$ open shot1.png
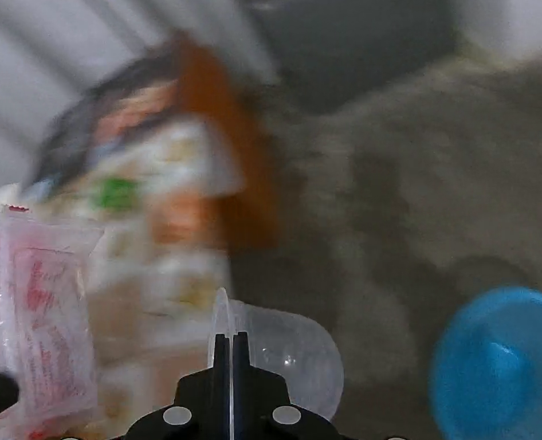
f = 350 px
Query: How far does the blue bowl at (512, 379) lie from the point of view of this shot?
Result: Around 49.2 cm.
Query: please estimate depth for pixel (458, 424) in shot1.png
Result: Around 39.2 cm.
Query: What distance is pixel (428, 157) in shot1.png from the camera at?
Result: Around 81.9 cm.
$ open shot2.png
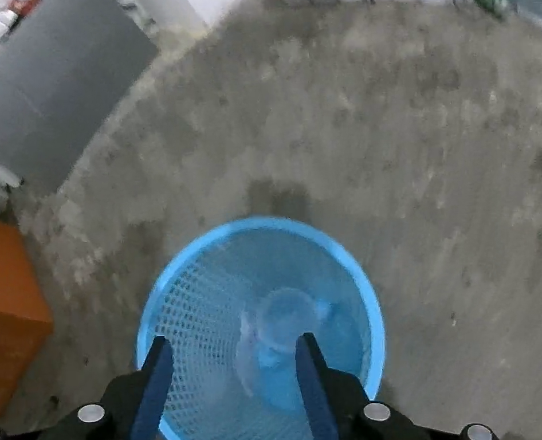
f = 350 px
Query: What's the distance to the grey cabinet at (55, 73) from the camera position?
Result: Around 74.2 cm.
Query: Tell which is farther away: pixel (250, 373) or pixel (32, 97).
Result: Pixel (32, 97).
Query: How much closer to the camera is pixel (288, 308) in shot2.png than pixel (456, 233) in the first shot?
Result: 21.5 cm.
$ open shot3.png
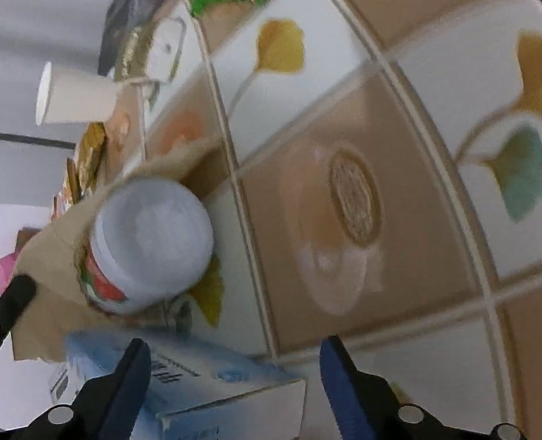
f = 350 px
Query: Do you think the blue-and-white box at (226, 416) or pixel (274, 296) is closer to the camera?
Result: The blue-and-white box at (226, 416).
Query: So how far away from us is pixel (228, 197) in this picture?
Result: Around 19.0 cm.
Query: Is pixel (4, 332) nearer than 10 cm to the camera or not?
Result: No.
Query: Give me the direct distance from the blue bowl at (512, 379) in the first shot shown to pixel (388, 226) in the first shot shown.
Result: Around 43.2 cm.
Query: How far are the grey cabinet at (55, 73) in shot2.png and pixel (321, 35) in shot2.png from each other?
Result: Around 67.6 cm.
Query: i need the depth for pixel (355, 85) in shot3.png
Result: Around 13.8 cm.
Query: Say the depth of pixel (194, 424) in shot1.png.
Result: Around 7.1 cm.
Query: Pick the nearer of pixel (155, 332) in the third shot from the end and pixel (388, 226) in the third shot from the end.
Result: Pixel (155, 332) in the third shot from the end.
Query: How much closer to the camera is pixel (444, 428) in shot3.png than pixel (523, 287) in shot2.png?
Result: 35.3 cm.
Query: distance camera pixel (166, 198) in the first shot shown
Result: Around 40.1 cm.
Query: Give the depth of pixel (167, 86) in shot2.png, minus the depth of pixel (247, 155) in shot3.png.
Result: 69.8 cm.
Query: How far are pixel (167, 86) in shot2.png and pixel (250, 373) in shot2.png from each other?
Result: Around 75.9 cm.
